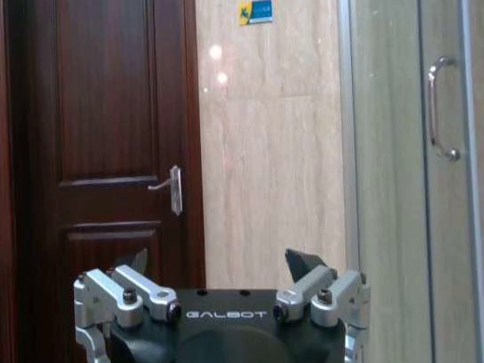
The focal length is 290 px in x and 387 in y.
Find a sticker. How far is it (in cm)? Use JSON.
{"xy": [254, 12], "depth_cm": 105.2}
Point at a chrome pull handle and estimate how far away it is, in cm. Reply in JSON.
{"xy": [450, 154], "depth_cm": 58.5}
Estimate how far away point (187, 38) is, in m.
1.050
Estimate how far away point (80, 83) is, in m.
1.198
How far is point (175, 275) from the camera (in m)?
1.154
